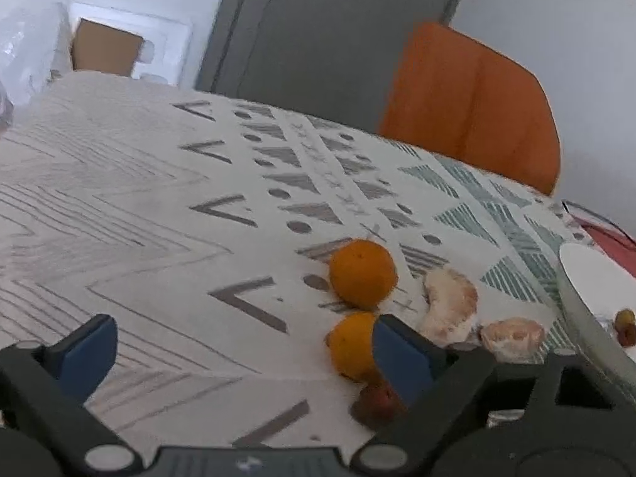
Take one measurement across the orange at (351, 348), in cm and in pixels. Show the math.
Physical span ≈ 3.6 cm
Edges: (351, 313), (351, 381)
Apparent span = 381 − 313 = 68 px
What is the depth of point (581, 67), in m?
1.052
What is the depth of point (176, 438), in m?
0.177
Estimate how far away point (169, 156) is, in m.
0.366
